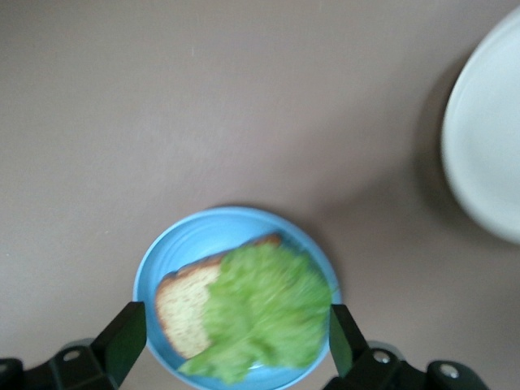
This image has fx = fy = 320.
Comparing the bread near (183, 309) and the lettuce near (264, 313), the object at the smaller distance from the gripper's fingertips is the lettuce.
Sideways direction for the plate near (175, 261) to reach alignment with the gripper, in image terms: right.
